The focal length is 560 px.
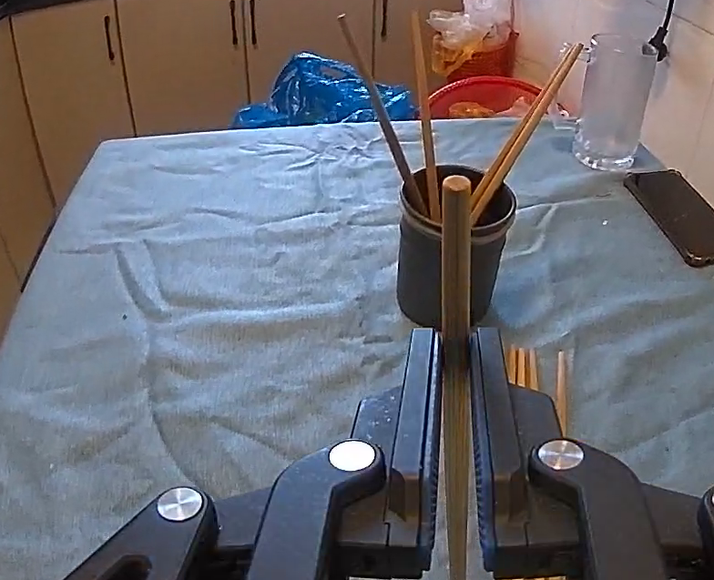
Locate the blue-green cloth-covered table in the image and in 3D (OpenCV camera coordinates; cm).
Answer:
(243,286), at (-9.5, -0.1, 46.4)

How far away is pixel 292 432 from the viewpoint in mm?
358

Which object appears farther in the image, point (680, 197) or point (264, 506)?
point (680, 197)

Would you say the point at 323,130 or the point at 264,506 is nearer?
the point at 264,506

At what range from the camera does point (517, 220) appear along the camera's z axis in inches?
20.86

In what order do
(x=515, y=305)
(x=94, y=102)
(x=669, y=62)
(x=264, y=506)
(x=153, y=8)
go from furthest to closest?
(x=94, y=102)
(x=153, y=8)
(x=669, y=62)
(x=515, y=305)
(x=264, y=506)

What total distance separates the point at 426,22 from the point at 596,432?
1.389 metres

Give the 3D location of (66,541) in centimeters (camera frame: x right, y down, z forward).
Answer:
(-18.3, 15.8, 28.6)

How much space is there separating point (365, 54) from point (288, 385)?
1325 millimetres

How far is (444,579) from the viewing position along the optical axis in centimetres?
27.9

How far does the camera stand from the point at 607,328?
16.39 inches

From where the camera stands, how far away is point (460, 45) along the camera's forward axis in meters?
1.255

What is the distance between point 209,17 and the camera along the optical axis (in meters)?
1.365

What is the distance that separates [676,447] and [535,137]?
45.9 centimetres

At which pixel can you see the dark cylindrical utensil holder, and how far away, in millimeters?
(424, 270), 393 millimeters

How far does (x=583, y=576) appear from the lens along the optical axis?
64 millimetres

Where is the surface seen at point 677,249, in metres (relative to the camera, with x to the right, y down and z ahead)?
(0.313, -0.032, 0.487)

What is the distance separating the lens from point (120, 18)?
4.351 ft

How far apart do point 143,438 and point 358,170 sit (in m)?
0.373
